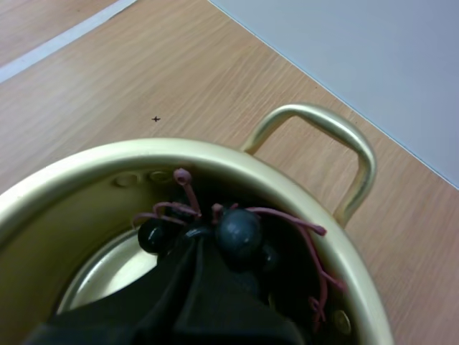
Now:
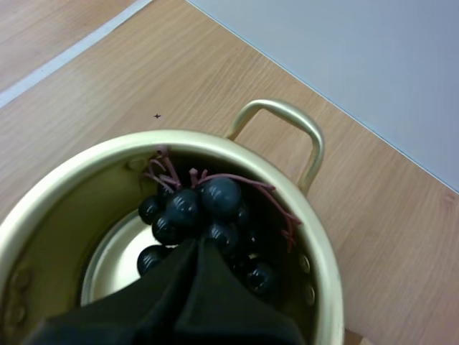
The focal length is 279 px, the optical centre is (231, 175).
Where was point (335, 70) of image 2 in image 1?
[360, 76]
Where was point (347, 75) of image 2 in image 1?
[374, 81]
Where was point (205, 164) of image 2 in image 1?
[216, 184]
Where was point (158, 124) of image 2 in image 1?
[156, 129]
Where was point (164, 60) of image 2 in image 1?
[167, 55]
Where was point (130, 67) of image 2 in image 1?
[127, 61]
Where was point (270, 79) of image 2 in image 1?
[288, 82]
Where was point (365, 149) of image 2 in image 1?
[395, 167]
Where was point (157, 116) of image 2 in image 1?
[156, 119]
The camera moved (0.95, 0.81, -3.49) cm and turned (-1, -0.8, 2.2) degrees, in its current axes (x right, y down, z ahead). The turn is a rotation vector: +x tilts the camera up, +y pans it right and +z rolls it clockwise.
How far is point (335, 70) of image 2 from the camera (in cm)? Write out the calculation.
In image 1: (360, 76)
Lens distortion: small
With the camera's turn undone = (360, 76) rotated by (1, 0.8, -2.2) degrees = (362, 65)
Disparity in x = 362 − 335 = 27 px
Pixels from centre = 362 − 231 = 131 px
Depth = (focal length × move right − pixels from centre × move ahead) / disparity = (279 × 0.95 − 131 × (-3.49)) / 27 = (265.05 − (-457.19)) / 27 = 722.24 / 27 = 26.7 cm
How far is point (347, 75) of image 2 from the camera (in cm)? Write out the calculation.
In image 1: (374, 81)
Lens distortion: small
With the camera's turn undone = (374, 81) rotated by (1, 0.8, -2.2) degrees = (376, 69)
Disparity in x = 376 − 347 = 29 px
Pixels from centre = 376 − 231 = 145 px
Depth = (focal length × move right − pixels from centre × move ahead) / disparity = (279 × 0.95 − 145 × (-3.49)) / 29 = (265.05 − (-506.05)) / 29 = 771.1 / 29 = 26.6 cm
